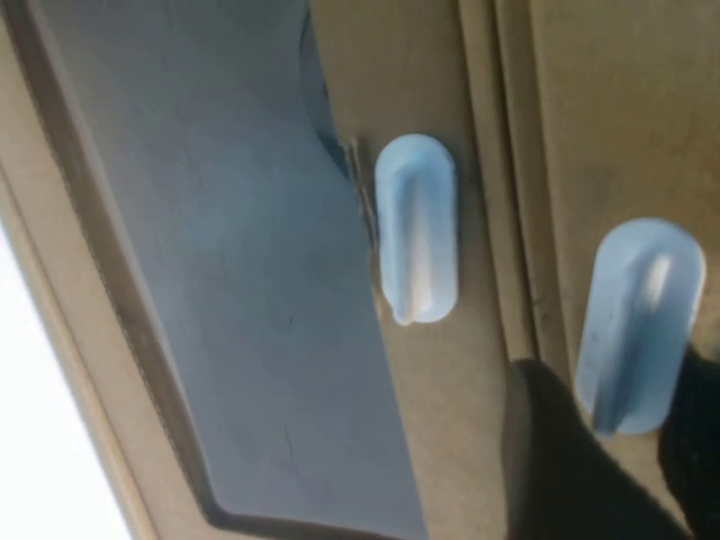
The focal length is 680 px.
- farther object (the spot at pixel 648,476 | the spot at pixel 540,429): spot at pixel 648,476
- farther one between the spot at pixel 657,477 and the spot at pixel 105,398: spot at pixel 105,398
- depth order the spot at pixel 558,61 vs the spot at pixel 462,412 - farther: spot at pixel 462,412
